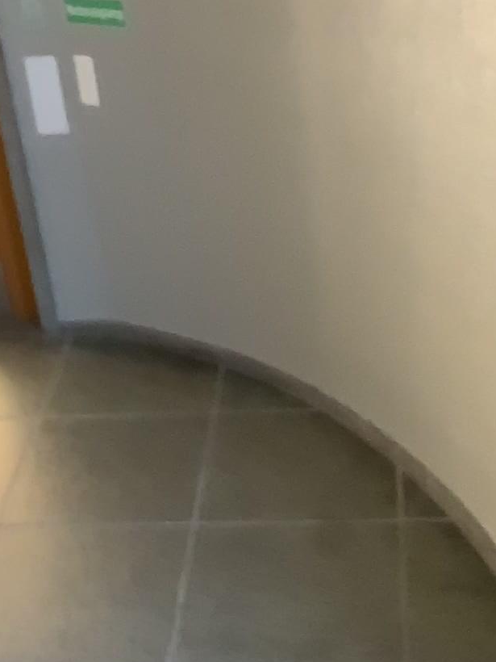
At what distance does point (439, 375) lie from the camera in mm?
4290

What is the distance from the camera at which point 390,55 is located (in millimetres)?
3942

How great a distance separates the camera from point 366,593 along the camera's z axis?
423cm

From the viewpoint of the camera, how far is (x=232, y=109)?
475cm

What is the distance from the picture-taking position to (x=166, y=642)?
413cm

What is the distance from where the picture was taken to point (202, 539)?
4.53 m

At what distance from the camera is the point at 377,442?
4.88 meters
